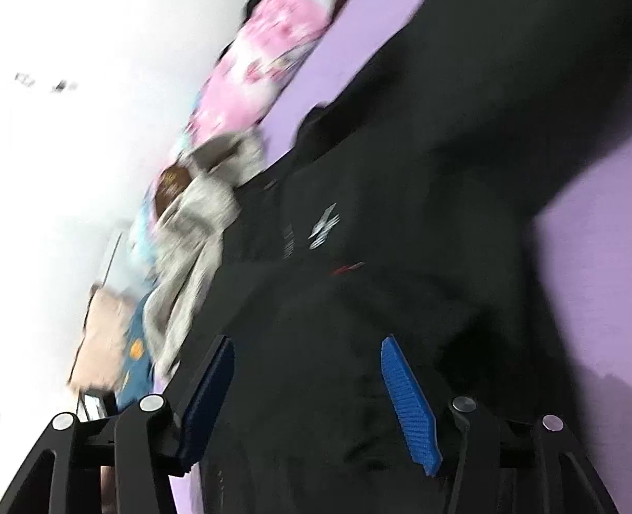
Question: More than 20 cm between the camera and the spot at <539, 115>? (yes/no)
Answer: No

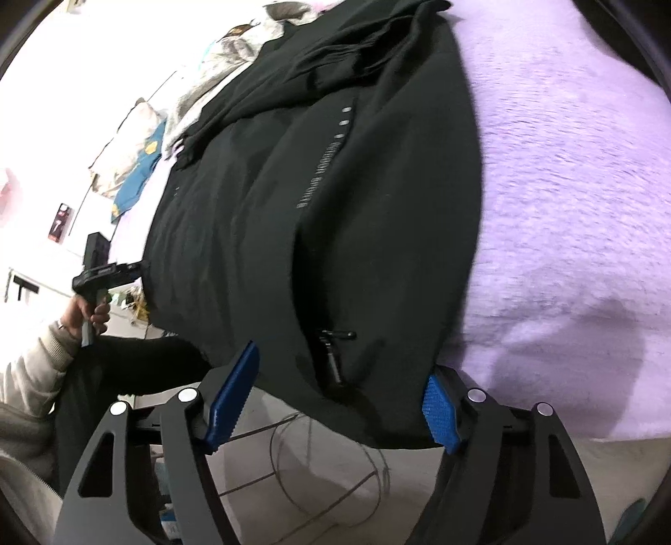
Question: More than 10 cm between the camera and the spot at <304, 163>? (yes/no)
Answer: Yes

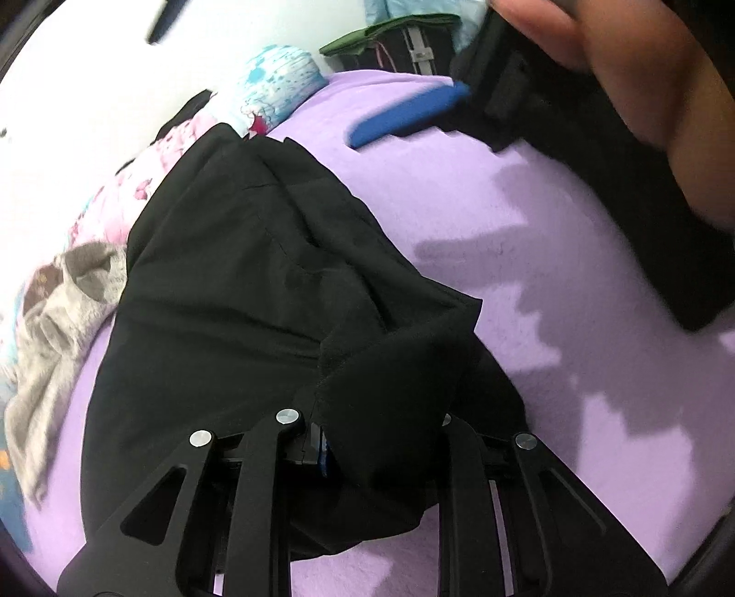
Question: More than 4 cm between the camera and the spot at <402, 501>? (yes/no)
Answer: Yes

